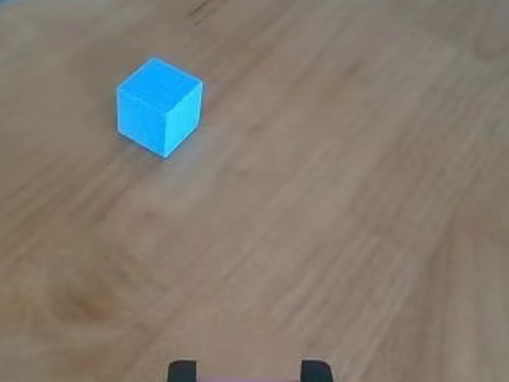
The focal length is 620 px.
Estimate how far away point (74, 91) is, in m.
0.34
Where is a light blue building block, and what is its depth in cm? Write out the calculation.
Location: (161, 96)
Opposite edges: (119, 85), (195, 126)
Span in the image = sqrt((195 - 119)**2 + (126 - 85)**2) = 86 px
Physical span ~ 4.4 cm
Distance from the camera = focal length * physical span / span in the image = 620 * 4.4 / 86 = 31.7 cm
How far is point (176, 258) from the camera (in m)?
0.28
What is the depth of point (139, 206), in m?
0.29
